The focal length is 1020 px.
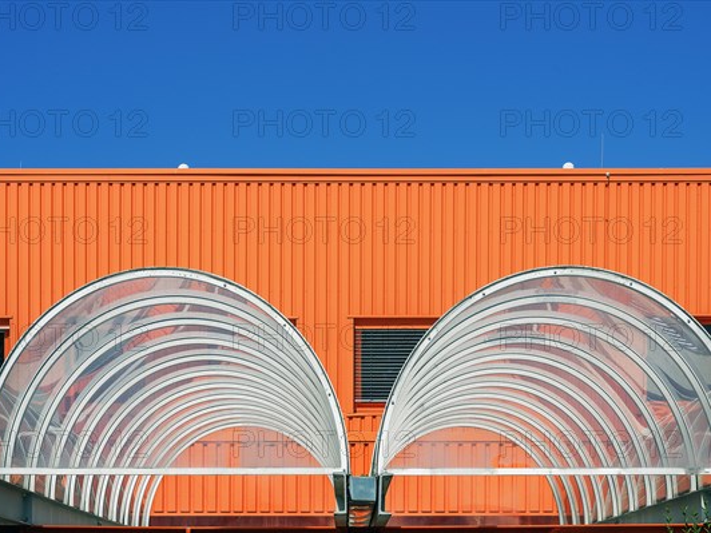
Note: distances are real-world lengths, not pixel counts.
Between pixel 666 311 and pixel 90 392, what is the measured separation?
22.1 ft

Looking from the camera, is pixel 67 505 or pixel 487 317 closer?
pixel 487 317

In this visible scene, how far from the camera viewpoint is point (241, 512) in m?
17.4

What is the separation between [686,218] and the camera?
18.0 m

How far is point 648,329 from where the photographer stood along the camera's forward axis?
11155mm

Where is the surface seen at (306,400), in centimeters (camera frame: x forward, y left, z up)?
(1174, 56, -154)

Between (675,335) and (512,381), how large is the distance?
283cm

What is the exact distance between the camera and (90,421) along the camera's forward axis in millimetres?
12643

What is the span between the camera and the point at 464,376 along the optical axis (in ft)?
40.2

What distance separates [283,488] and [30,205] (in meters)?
6.67

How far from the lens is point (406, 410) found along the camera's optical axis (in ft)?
36.5

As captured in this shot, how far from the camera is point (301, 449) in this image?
45.7 feet

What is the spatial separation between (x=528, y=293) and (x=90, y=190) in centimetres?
969

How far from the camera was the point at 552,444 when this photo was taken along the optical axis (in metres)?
14.0

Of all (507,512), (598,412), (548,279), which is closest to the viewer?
(548,279)

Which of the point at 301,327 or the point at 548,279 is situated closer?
the point at 548,279

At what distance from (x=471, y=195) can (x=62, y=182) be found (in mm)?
7220

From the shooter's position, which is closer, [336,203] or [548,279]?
[548,279]

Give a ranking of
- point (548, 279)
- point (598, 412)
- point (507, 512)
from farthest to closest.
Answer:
point (507, 512), point (598, 412), point (548, 279)

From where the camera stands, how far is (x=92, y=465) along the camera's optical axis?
13168mm

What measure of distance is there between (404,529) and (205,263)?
5831 mm

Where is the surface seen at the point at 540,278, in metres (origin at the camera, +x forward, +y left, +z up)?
(10.78, -1.96, -0.13)

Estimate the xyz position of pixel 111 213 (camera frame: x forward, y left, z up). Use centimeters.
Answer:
(1789, 427, 94)
